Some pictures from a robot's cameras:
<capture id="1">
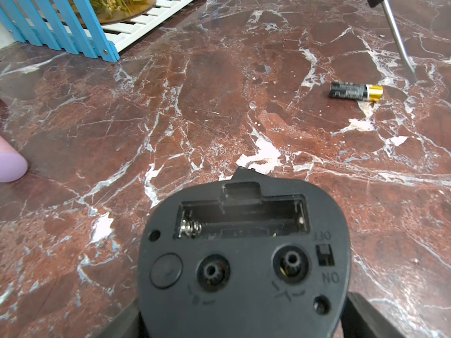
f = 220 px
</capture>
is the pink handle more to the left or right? Left.
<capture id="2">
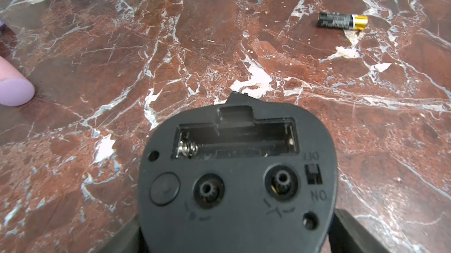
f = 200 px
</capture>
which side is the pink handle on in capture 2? Left.
